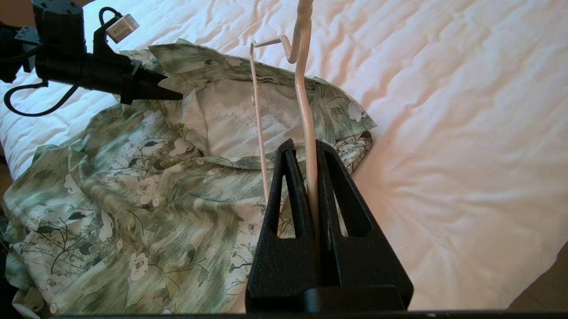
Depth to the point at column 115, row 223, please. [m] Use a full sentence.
The scene depth at the point at column 115, row 223 is 0.415 m.
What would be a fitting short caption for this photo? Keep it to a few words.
Robot grippers handling clothing and a hanger
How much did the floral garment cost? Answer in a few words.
Can't tell from the photo
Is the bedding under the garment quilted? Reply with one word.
Yes
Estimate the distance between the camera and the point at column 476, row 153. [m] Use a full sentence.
The estimated depth of the point at column 476, row 153 from the camera is 0.349 m.
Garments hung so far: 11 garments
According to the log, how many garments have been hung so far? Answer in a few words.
11 garments
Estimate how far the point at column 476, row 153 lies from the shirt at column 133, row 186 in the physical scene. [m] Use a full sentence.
A string stretched from the shirt at column 133, row 186 to the point at column 476, row 153 would measure 0.494 m.
